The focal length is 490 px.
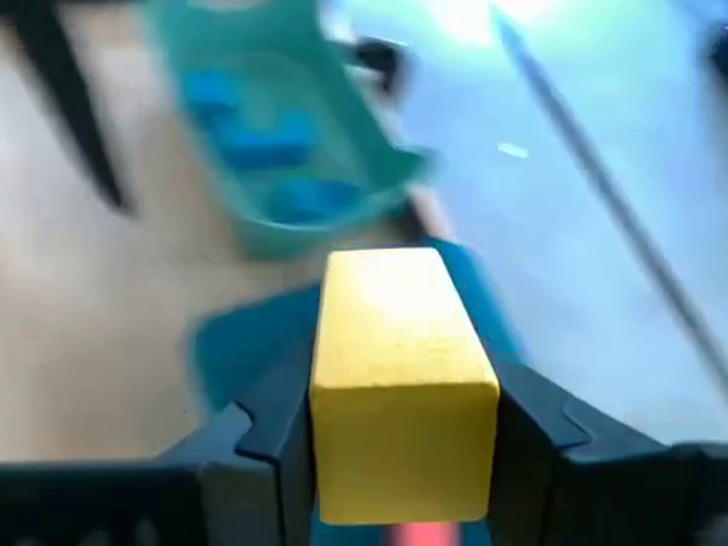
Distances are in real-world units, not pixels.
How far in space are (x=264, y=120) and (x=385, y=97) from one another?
0.388ft

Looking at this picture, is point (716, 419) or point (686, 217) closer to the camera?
point (716, 419)

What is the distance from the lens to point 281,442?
0.063 metres

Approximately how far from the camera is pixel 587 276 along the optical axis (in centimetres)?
111.9

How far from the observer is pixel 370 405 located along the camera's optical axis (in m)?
0.077

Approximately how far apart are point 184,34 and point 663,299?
1174mm

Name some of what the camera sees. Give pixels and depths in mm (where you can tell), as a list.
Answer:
- teal bin (370,187)
- yellow block (401,381): 77 mm

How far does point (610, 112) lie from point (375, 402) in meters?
1.483

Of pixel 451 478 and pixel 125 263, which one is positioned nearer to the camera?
pixel 451 478

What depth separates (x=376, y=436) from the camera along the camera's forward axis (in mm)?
79

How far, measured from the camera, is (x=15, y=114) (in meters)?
0.340

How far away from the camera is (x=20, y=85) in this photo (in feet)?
1.146

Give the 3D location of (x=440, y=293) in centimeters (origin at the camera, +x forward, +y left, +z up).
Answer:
(11.0, -1.7, -0.5)

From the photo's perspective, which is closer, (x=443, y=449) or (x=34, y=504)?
(x=34, y=504)

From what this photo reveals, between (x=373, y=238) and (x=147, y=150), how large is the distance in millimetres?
183

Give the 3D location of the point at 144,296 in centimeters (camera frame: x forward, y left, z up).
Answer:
(31.9, 14.5, -1.6)

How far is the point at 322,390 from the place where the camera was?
0.077 meters

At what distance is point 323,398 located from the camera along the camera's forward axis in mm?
77
